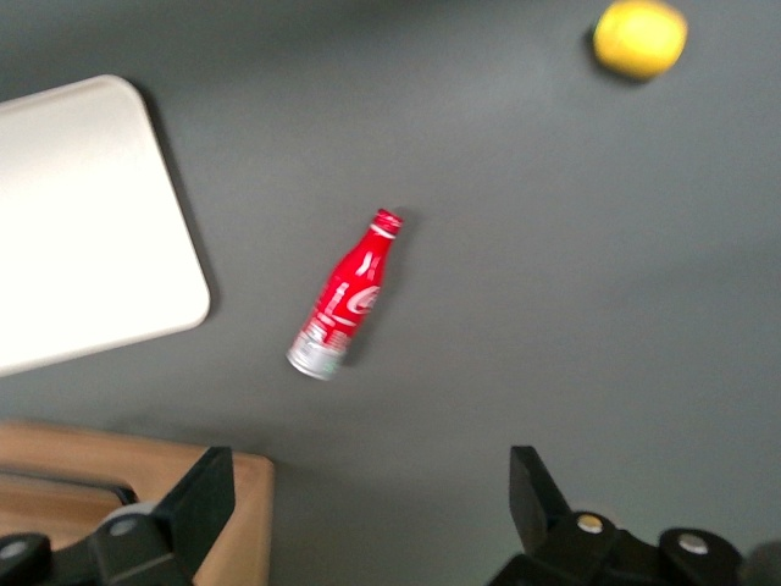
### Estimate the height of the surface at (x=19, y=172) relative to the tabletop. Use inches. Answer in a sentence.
Its height is 0.0 inches.

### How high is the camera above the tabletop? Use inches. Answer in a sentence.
The camera is at 19.3 inches.

